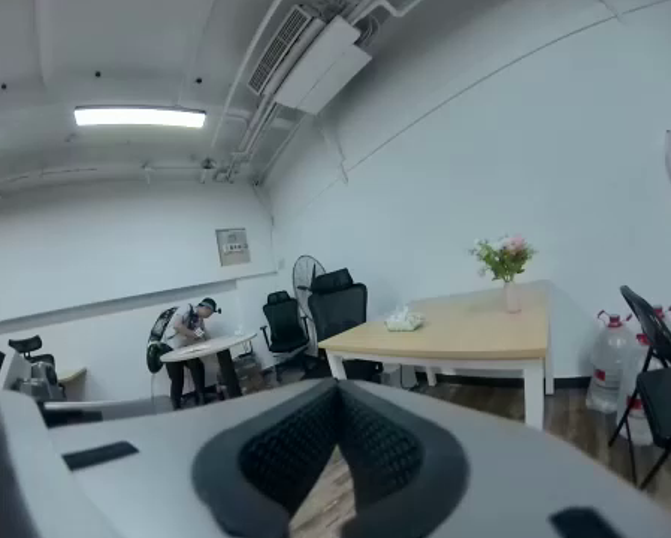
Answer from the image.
depth of the spot at pixel (x=398, y=380)
(Unit: meters) Tell me briefly.

Close to 1.64 m.

Is the spot at pixel (x=296, y=253) at less than 2 m from the camera? Reply YES or NO.

NO

Is the spot at pixel (x=236, y=265) nearer to the camera than the spot at pixel (x=468, y=157), or the other way round? Tell me briefly.

the spot at pixel (x=468, y=157)

Quick one: depth of the spot at pixel (x=507, y=177), in meters? Tell me briefly.

The camera is 1.15 m from the spot at pixel (x=507, y=177).

i need the depth for the spot at pixel (x=469, y=156)
(Unit: meters) Tell me briefly.

It's about 1.30 m away.

What depth would a depth sensor at the camera report for the spot at pixel (x=313, y=232), in meters? Tell me briefly.

Looks like 2.79 m.

